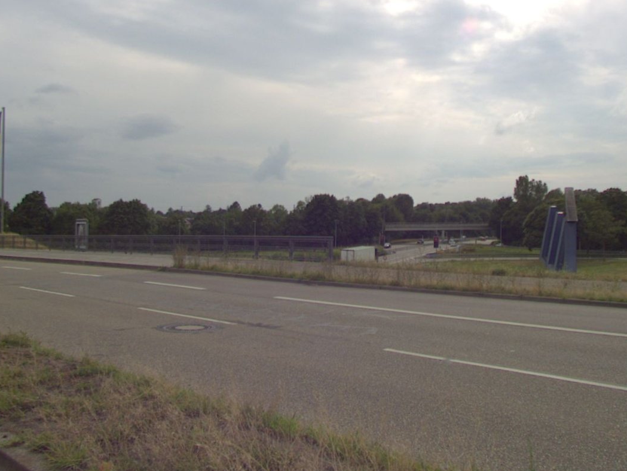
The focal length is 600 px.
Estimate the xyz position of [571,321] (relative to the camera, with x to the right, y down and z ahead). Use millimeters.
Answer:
(4912, 1587, 11371)

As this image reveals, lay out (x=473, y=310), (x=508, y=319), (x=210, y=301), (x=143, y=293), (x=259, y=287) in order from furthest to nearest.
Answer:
(x=259, y=287) → (x=143, y=293) → (x=210, y=301) → (x=473, y=310) → (x=508, y=319)

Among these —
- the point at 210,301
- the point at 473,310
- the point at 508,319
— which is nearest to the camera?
the point at 508,319

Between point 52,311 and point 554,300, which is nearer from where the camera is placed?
point 52,311

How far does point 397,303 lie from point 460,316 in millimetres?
2546

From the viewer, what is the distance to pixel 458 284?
54.1 feet

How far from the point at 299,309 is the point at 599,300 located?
23.4 ft

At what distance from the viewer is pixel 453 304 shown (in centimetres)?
1411

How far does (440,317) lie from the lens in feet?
38.4

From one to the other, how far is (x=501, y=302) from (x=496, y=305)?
2.69 ft

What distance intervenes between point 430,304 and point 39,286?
1127cm

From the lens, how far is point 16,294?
591 inches

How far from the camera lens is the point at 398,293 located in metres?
16.8

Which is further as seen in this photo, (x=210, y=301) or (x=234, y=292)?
(x=234, y=292)

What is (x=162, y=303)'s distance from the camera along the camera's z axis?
542 inches

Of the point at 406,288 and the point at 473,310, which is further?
the point at 406,288

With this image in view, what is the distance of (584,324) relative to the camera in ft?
35.6

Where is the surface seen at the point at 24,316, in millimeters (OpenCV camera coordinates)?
(-5178, 1398, 10817)

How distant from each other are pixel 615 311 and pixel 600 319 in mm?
1552

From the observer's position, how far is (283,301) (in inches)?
572

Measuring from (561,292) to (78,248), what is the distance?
32.2 meters

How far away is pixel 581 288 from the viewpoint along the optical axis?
1505 cm

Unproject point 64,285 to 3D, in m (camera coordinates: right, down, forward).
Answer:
(-7.53, 1.46, 18.17)
